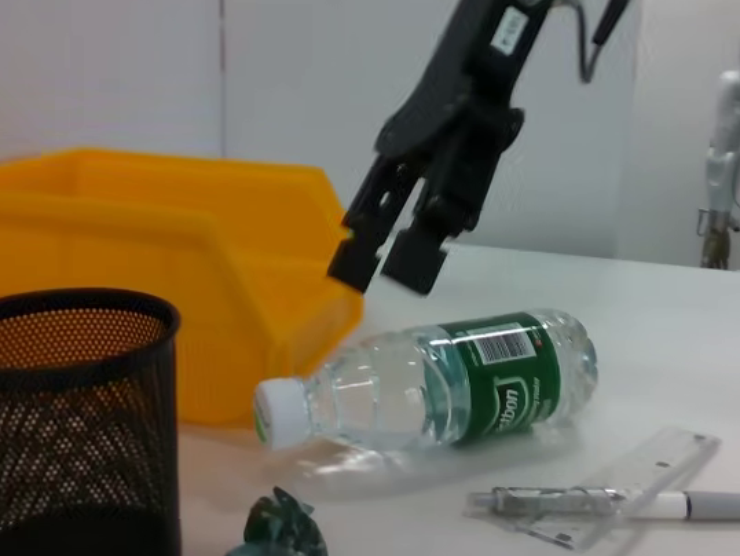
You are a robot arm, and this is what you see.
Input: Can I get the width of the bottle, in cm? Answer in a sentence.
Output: The bottle is roughly 5.7 cm across.
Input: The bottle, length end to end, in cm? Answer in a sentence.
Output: End to end, the bottle spans about 17.5 cm.
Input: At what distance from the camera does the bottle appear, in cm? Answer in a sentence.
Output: The z-distance from the camera to the bottle is 40.3 cm.
